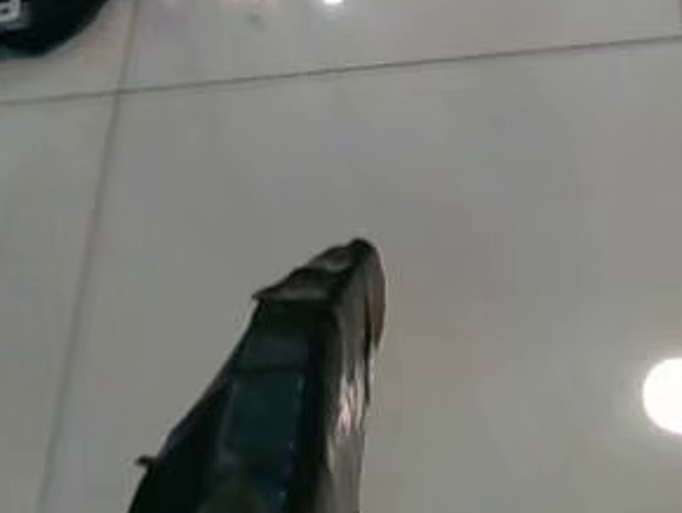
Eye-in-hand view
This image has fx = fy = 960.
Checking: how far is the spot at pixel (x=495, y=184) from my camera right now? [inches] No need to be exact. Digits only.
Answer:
30
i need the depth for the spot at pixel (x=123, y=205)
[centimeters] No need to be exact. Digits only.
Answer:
87
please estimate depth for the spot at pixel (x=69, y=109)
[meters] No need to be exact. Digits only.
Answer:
0.92
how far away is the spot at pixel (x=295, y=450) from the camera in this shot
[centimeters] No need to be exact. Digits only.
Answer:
7
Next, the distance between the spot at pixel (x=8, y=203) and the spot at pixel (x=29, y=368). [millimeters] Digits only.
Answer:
160
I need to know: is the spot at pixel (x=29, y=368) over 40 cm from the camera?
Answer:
yes
